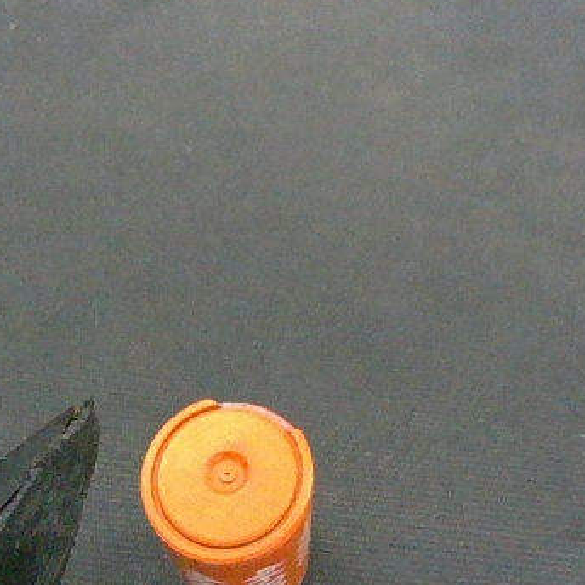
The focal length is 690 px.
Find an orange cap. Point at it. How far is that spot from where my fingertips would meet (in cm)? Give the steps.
Where the fingertips would meet: at (353, 430), depth ≈ 10.1 cm
Orange cap: at (228, 468), depth ≈ 18.5 cm
Ahead = object depth - fingertip depth = 18.5 - 10.1 = 8.4 cm
Right of the fingertips ≈ -2.6 cm
Down from the fingertips ≈ 3.0 cm
Straight-line distance = sqrt(ahead^2 + right^2 + down^2) = sqrt(8.4^2 + (-2.6)^2 + 3.0^2) = 9.3 cm
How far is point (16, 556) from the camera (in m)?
0.076
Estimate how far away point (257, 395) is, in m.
0.289
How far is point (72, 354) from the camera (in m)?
0.302
